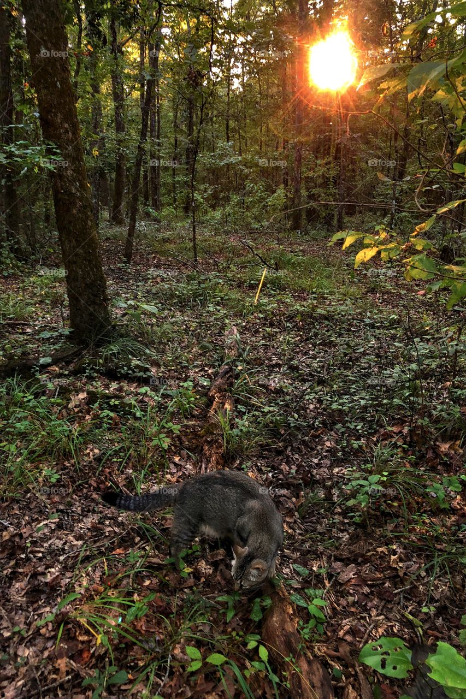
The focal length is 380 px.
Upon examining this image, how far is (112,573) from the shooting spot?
319 centimetres

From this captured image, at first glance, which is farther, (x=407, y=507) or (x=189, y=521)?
(x=407, y=507)

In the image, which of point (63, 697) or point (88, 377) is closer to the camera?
point (63, 697)

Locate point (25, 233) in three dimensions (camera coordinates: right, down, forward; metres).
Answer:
(-7.22, -4.04, 13.16)

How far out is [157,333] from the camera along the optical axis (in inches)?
291

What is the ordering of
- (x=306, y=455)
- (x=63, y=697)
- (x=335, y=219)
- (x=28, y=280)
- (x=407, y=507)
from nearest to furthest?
(x=63, y=697) < (x=407, y=507) < (x=306, y=455) < (x=28, y=280) < (x=335, y=219)

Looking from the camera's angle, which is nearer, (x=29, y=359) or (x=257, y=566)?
(x=257, y=566)

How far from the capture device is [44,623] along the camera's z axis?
2.71 meters

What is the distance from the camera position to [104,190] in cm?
2836

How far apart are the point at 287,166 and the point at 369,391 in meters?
20.3

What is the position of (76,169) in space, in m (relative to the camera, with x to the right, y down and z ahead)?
(-2.32, -2.67, 5.61)

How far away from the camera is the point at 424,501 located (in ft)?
14.1

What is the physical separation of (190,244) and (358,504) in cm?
1244

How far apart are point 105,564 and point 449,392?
5.18 meters

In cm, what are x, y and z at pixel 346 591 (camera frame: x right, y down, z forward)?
(105, 224, 350)

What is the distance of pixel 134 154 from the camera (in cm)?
1491

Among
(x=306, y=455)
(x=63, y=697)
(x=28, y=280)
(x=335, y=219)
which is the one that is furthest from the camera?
(x=335, y=219)

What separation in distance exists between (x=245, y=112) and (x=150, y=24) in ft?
60.9

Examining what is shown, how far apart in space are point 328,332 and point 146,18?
756 centimetres

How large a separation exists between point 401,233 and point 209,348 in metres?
6.38

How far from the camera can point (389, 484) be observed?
4.48 m

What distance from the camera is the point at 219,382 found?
6.38m

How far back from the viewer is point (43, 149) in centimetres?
518
